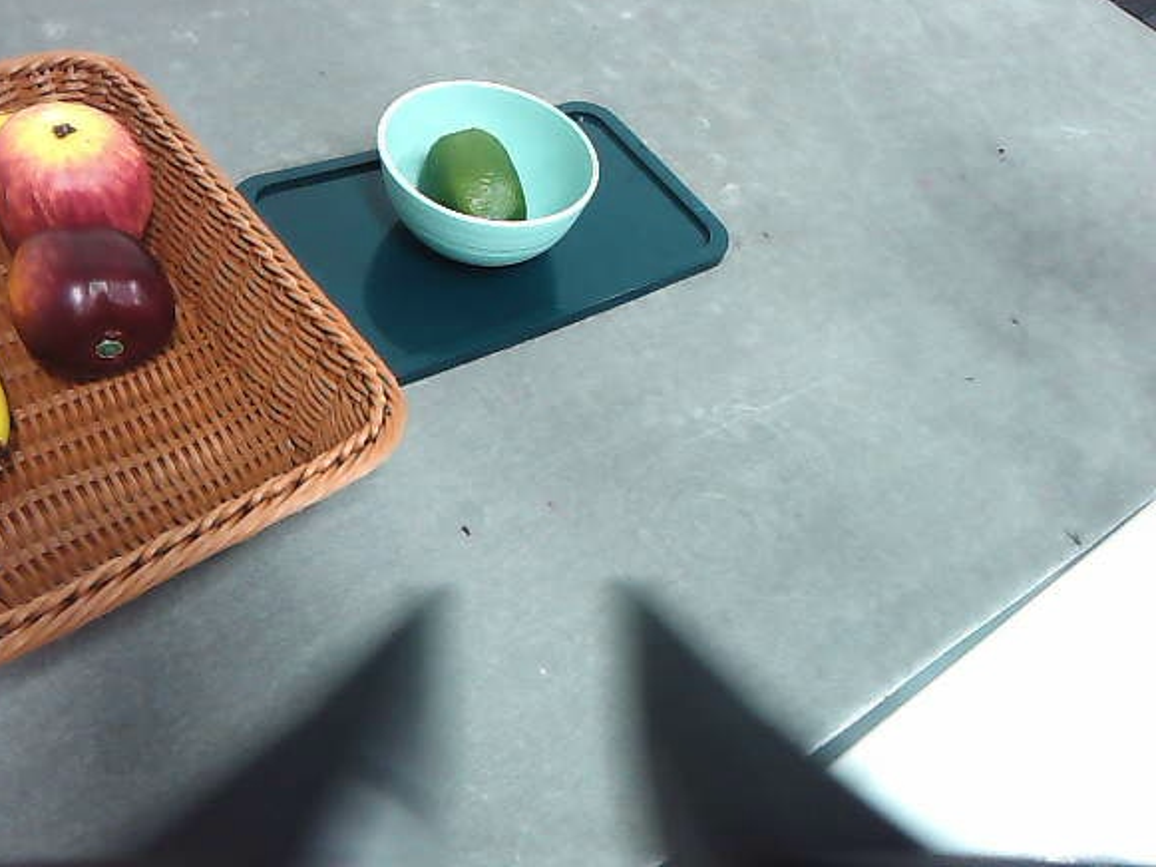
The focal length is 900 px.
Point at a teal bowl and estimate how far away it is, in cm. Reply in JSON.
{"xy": [562, 160], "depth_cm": 51.1}
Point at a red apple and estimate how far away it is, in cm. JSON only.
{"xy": [70, 173], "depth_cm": 39.2}
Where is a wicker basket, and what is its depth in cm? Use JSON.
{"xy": [259, 412], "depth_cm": 41.2}
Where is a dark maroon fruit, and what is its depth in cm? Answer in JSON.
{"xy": [90, 303], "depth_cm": 36.8}
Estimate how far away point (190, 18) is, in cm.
59.7
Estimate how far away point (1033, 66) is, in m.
0.793
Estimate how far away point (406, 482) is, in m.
0.413
